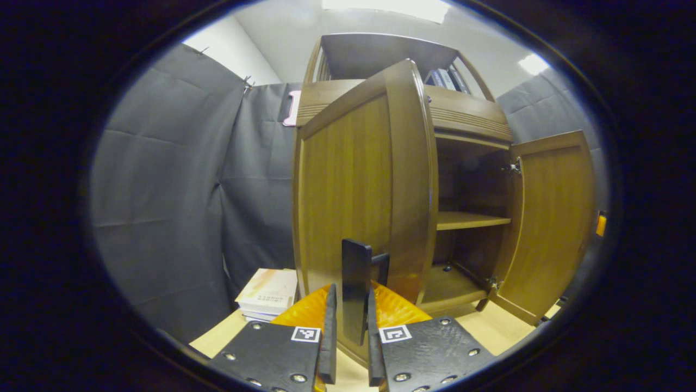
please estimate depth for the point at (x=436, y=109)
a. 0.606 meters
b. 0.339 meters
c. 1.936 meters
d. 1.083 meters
b
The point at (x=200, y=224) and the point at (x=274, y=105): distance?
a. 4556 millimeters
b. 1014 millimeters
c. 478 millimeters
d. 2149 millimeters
b
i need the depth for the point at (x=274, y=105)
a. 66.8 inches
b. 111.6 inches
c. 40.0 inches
c
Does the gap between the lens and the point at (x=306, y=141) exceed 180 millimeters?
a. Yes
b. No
a
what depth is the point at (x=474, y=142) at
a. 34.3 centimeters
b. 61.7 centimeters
a
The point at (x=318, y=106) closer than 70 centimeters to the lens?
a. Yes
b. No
a
